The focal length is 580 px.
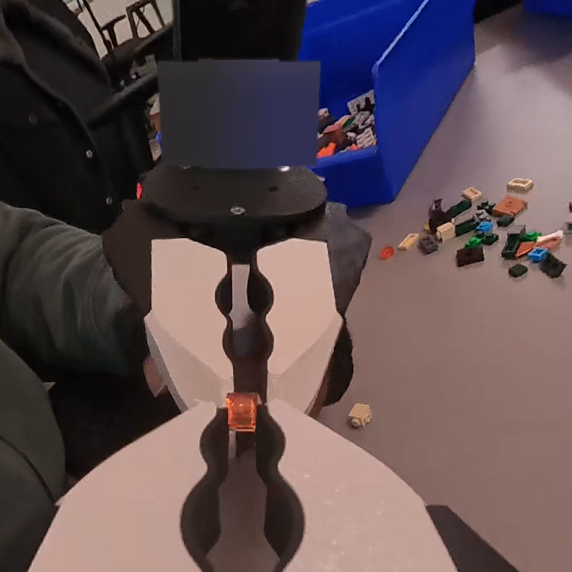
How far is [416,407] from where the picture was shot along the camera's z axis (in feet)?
1.029

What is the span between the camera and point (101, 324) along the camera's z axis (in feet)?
1.191

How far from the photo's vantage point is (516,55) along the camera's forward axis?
68.0 cm

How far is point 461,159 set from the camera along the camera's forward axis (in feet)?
1.769

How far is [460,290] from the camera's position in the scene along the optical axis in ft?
1.275

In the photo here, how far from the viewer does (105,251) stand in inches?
8.35
